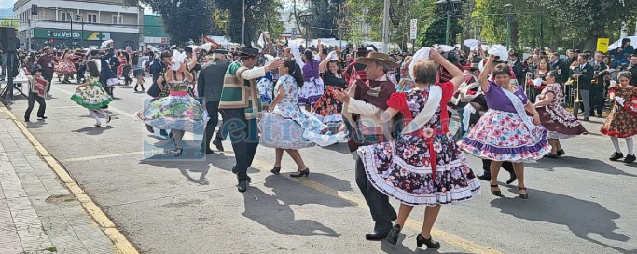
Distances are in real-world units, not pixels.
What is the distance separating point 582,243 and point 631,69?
12.9 m

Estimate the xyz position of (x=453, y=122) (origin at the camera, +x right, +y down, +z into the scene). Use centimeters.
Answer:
(319, -11, 1456)

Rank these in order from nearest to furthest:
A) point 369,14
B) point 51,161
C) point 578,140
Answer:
1. point 51,161
2. point 578,140
3. point 369,14

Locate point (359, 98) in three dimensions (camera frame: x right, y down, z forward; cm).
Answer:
(38, -27, 568)

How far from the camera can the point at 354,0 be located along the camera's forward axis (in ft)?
160

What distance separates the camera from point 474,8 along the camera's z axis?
53.0 m

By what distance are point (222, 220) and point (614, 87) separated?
724 cm

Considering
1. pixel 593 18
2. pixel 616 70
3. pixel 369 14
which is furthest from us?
pixel 369 14

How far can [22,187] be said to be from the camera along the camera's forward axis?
25.0ft

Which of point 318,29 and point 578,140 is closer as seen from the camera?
point 578,140

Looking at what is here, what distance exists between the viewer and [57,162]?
9490 millimetres

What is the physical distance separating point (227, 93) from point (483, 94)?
10.6 ft

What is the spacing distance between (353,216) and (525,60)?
15611 mm

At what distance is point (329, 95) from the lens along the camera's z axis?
11749 mm

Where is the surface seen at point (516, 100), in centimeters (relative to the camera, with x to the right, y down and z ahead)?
(235, -32, 735)

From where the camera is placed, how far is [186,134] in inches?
491

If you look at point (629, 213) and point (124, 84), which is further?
point (124, 84)

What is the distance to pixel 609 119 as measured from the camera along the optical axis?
407 inches

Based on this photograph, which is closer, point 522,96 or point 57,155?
point 522,96

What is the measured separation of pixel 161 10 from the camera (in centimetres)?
5369

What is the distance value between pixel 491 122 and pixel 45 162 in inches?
258

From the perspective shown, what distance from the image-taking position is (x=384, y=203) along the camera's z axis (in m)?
5.63

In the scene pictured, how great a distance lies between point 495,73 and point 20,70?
72.7ft
